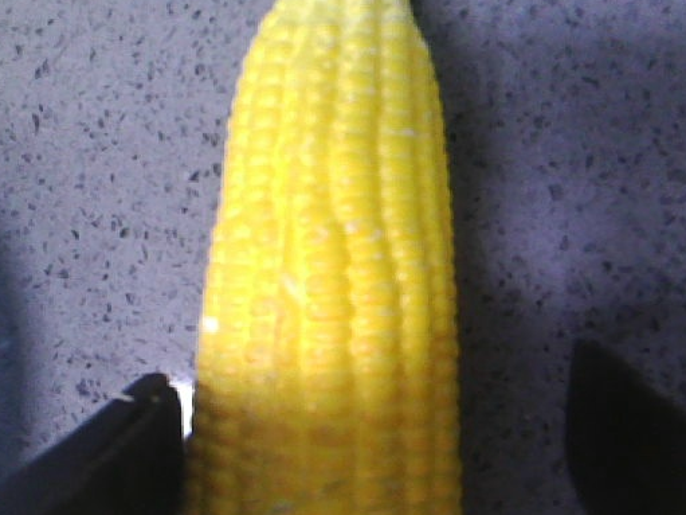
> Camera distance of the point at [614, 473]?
7.8 centimetres.
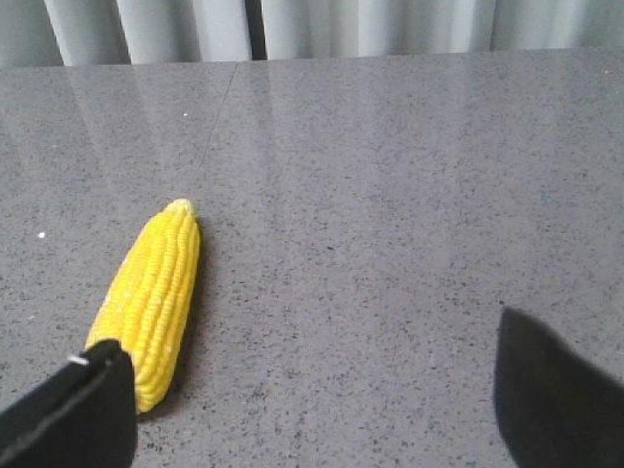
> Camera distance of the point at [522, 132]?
56.2 centimetres.
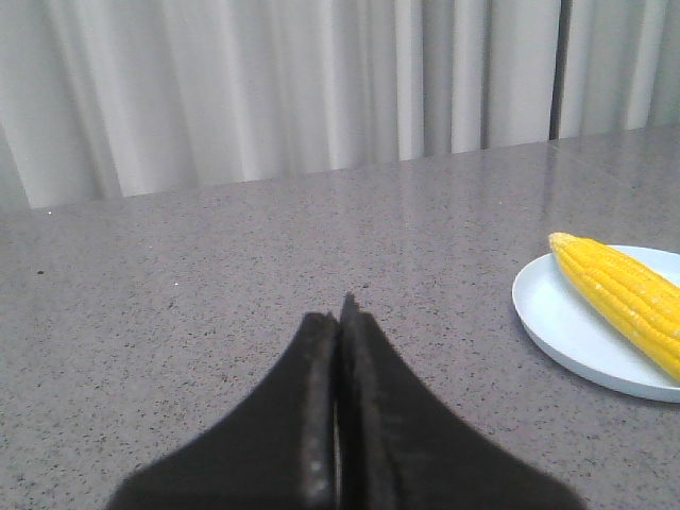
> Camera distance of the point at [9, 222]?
70.8 centimetres.
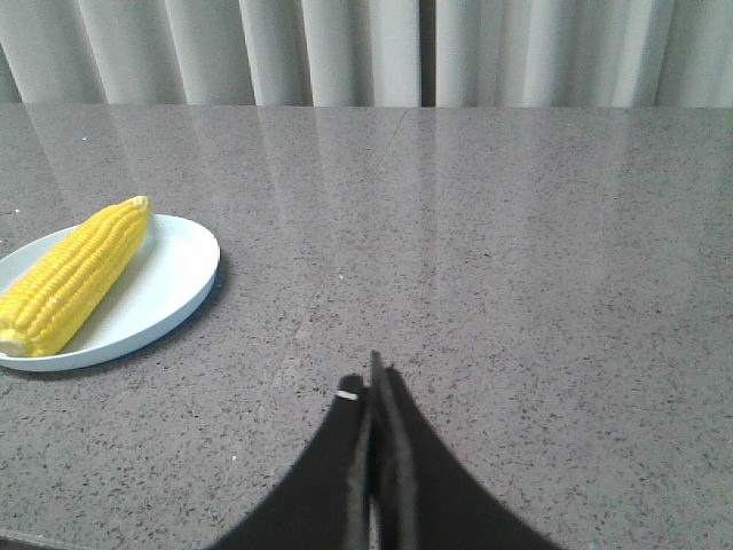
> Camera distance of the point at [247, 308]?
41.2 centimetres.
